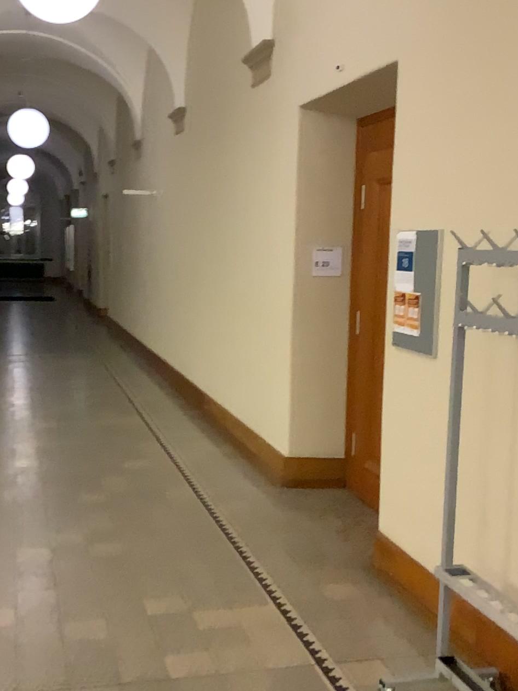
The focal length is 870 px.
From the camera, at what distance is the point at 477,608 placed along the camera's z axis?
3.13m

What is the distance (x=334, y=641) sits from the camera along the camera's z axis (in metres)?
3.86

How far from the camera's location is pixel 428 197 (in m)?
4.18

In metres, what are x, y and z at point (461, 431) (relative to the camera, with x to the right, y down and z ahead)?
(0.89, 0.38, 3.88)

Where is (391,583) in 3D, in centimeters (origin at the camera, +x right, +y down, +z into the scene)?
(67, 120, 446)

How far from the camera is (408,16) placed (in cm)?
435

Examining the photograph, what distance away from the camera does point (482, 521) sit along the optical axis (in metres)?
3.79

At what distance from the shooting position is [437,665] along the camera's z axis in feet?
12.1

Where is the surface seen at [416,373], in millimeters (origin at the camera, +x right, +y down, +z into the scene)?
(775, 140, 4346)

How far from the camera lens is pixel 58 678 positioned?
3.44 m

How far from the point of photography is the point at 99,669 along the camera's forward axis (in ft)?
11.6

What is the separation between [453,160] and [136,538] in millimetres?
2688

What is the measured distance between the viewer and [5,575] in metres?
4.39
